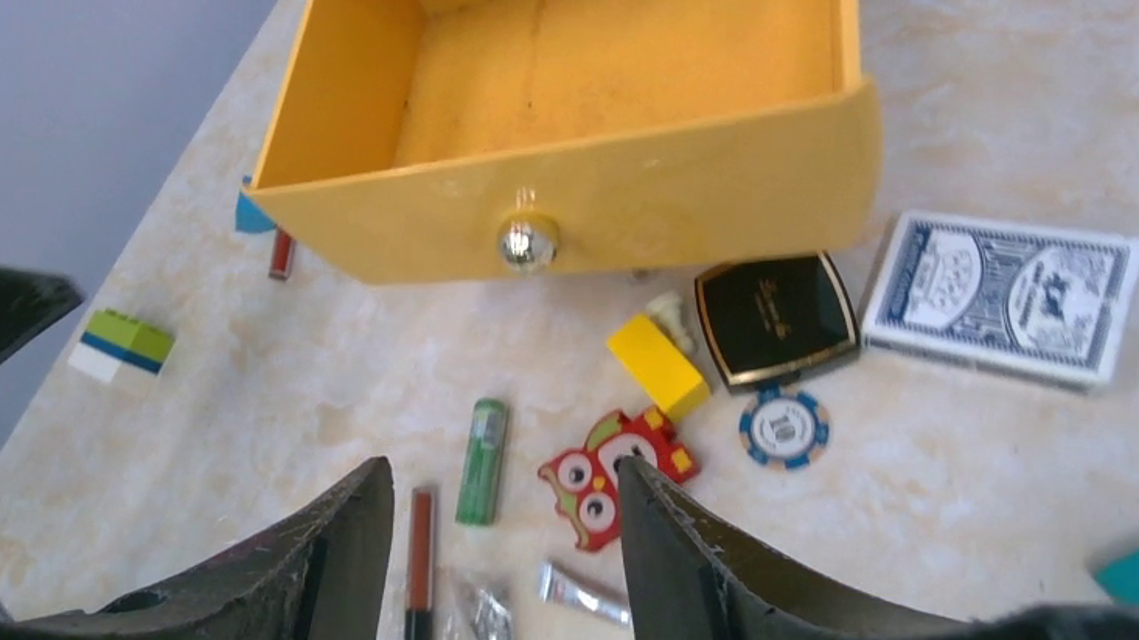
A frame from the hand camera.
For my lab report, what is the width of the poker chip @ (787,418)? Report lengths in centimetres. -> ~3.9 centimeters
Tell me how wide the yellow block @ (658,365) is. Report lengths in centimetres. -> ~2.4 centimeters
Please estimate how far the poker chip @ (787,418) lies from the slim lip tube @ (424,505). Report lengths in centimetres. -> ~19.5 centimeters
